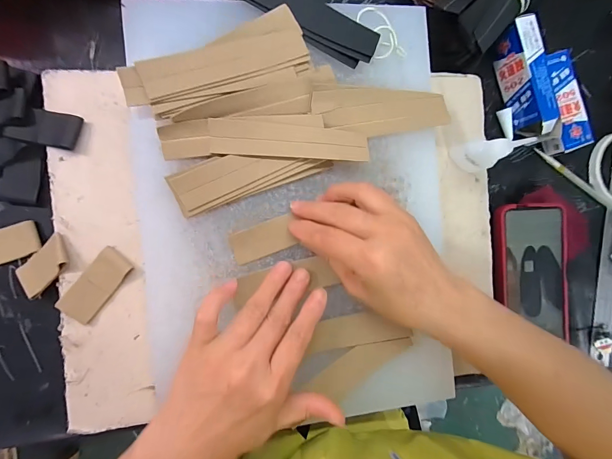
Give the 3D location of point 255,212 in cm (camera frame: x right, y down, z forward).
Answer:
(-4.2, -1.4, 25.7)

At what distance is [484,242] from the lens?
0.321m

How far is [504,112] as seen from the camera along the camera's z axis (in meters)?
0.341

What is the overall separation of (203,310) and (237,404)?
6.5cm

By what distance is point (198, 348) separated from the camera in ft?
0.699

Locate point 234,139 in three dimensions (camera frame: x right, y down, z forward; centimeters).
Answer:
(-5.8, -7.2, 25.0)

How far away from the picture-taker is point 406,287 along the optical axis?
21.1 cm

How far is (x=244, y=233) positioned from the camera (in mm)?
256

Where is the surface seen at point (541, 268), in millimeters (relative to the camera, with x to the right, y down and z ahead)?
(256, 42, 344)

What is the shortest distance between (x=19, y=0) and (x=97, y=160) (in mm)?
157

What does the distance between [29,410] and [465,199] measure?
0.441 metres

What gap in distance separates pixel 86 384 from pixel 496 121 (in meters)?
0.472

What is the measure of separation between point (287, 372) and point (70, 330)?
181 mm

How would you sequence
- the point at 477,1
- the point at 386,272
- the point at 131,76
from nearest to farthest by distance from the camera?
1. the point at 386,272
2. the point at 131,76
3. the point at 477,1

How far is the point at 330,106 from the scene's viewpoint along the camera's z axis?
0.855 feet

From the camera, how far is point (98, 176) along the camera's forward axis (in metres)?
0.255

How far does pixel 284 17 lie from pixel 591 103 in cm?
39.5

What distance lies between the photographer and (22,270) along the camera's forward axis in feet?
0.846

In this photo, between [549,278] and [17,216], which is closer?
[17,216]

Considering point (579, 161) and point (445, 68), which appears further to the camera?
point (579, 161)

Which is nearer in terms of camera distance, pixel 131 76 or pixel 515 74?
pixel 131 76

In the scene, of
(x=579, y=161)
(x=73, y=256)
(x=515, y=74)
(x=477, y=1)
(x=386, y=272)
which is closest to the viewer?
(x=386, y=272)

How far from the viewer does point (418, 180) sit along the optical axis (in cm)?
28.3
